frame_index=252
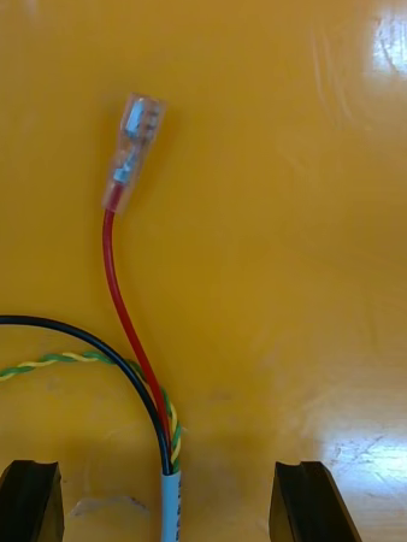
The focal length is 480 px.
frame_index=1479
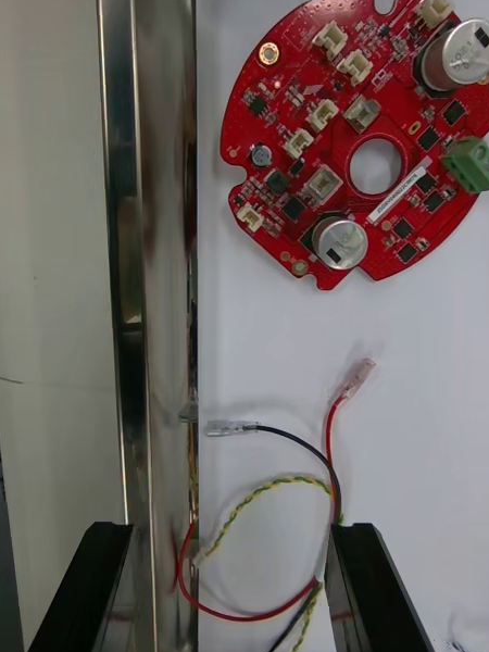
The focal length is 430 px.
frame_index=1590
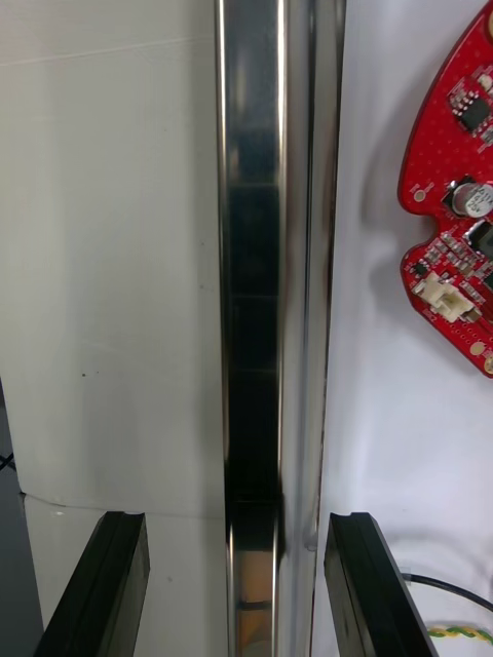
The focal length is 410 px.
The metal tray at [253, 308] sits 74 mm from the camera.
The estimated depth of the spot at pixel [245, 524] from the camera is 87 mm.
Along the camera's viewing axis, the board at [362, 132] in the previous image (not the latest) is 141 mm out.
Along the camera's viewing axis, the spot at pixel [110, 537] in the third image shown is 93 mm out.
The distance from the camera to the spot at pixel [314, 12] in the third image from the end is 91 mm.
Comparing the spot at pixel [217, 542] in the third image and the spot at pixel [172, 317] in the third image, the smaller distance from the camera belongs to the spot at pixel [172, 317] in the third image.
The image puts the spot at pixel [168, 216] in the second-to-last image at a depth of 147 mm.
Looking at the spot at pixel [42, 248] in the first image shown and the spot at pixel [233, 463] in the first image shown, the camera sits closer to the spot at pixel [42, 248] in the first image shown.
